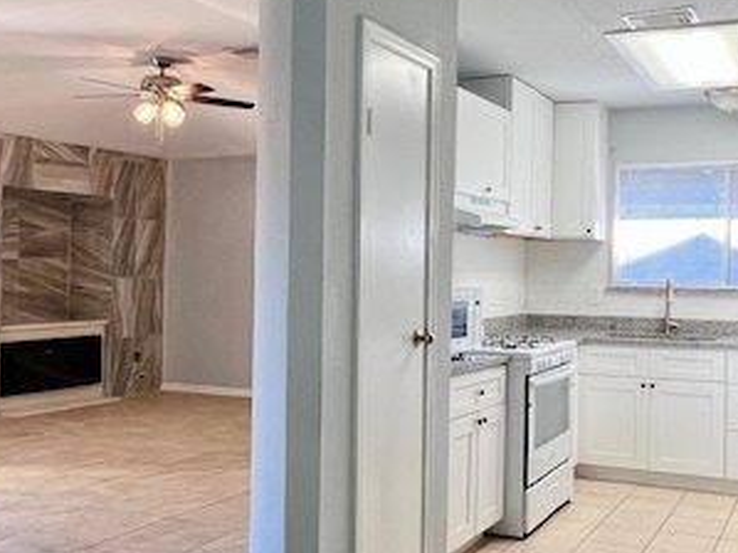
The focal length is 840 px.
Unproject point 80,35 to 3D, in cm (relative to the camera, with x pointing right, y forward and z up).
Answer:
(-146, 472, 125)

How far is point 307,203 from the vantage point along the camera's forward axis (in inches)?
104

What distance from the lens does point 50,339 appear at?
25.7ft

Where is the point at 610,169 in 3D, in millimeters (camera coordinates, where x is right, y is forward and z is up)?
(1648, 5543, 732)

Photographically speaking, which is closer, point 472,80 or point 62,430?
point 472,80

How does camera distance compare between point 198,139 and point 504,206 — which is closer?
point 504,206

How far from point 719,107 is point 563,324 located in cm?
180

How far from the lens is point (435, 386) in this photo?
321 cm

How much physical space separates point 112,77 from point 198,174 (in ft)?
9.79

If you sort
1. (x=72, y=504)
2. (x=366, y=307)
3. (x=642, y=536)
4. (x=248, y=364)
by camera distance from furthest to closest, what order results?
(x=248, y=364) > (x=72, y=504) > (x=642, y=536) > (x=366, y=307)

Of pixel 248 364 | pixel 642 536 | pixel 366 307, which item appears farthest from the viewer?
pixel 248 364

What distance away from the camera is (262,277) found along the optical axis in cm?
314

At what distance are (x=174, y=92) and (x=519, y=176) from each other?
208 cm

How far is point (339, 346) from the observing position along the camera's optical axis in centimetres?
265

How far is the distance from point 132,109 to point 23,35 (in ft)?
6.62

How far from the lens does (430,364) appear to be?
3.16 m

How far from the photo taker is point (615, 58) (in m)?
4.20

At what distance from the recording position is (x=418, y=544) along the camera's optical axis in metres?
3.11

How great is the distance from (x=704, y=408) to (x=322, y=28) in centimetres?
327

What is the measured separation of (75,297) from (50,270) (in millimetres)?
331

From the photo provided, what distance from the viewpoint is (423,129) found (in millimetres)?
3112

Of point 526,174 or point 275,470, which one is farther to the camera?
point 526,174

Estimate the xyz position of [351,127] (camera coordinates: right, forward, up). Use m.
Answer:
(-0.04, 2.71, 0.47)
